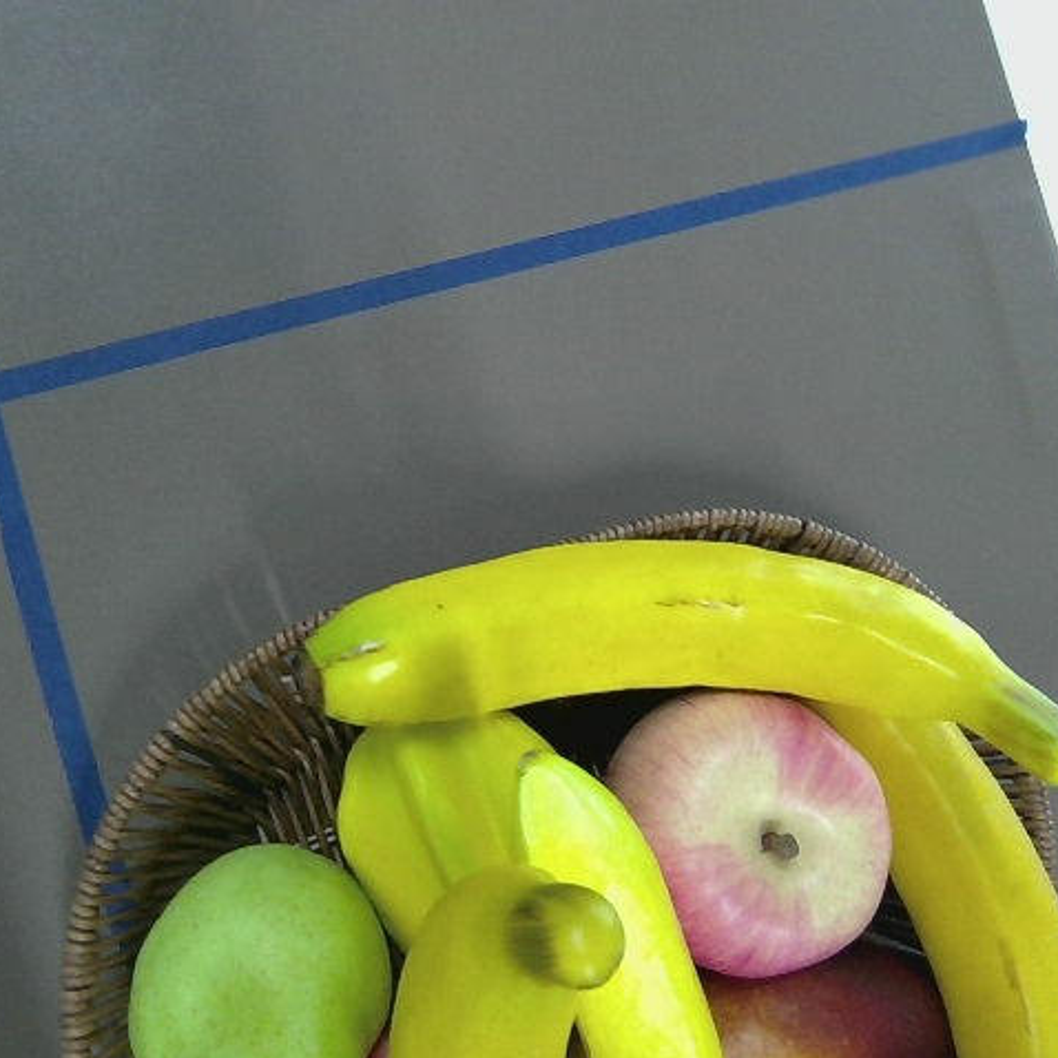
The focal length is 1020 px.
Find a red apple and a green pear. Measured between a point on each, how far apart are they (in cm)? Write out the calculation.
Red apple: at (758, 808), depth ~ 27.7 cm
Green pear: at (262, 963), depth ~ 25.5 cm
Difference across the image ~ 13.5 cm
Depth difference = 27.7 - 25.5 = 2.2 cm
Distance = sqrt(difference across the image**2 + depth difference**2) = sqrt(13.5**2 + 2.2**2) = 13.7 cm
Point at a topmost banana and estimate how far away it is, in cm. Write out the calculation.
Location: (576, 618)
Edge pixels: (337, 614), (1014, 674)
Size in the image = sqrt((1014 - 337)**2 + (674 - 614)**2) = 680 px
Real size ~ 18.0 cm
Distance = focal length * real size / size in the image = 1020 * 18.0 / 680 = 27.0 cm
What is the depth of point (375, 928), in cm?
27.0
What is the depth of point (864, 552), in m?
0.321
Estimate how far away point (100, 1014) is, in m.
0.276
